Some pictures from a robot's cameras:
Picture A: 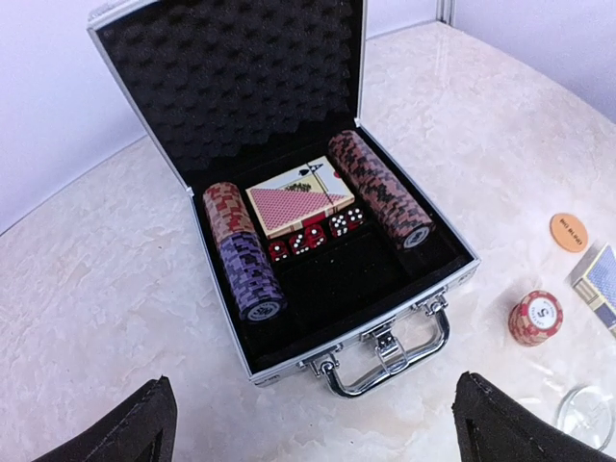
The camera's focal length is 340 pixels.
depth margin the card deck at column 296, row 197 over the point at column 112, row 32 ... 15.6 centimeters
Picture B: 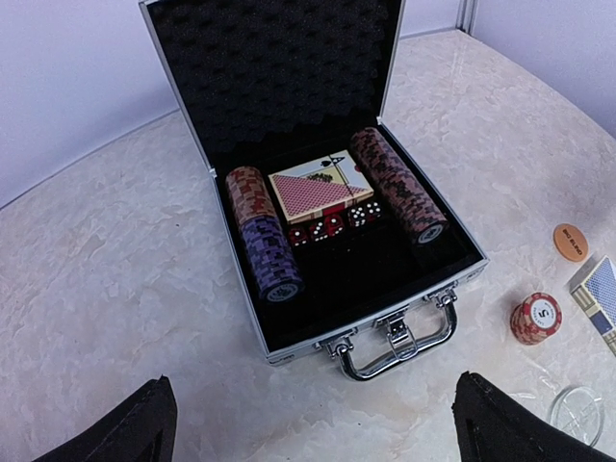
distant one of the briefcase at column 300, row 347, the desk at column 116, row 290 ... The desk
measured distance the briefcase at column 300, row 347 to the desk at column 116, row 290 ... 21.1 centimeters
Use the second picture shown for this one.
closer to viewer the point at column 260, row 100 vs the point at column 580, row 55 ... The point at column 260, row 100
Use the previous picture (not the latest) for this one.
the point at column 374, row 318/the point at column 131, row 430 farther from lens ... The point at column 374, row 318
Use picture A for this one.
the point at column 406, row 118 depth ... 41.4 centimeters
